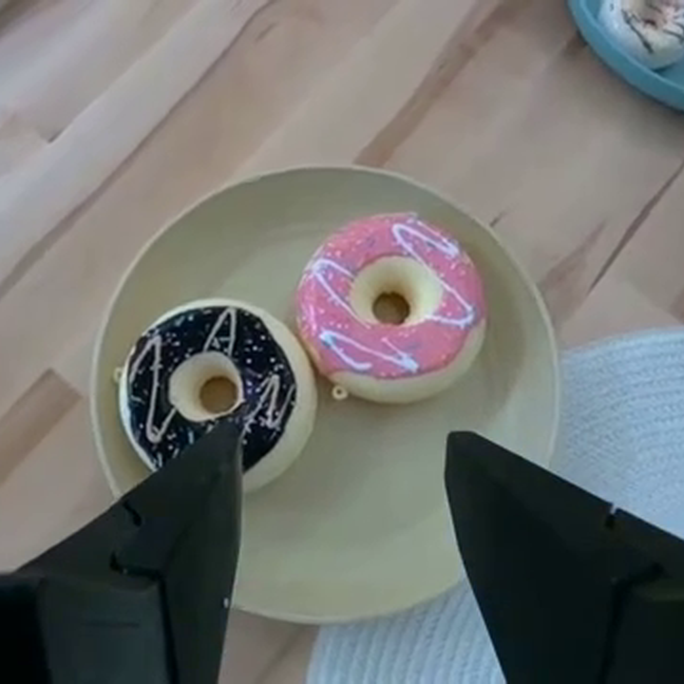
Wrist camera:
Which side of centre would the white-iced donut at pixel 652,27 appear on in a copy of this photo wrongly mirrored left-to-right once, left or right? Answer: left
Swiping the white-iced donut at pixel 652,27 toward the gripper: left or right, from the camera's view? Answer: left
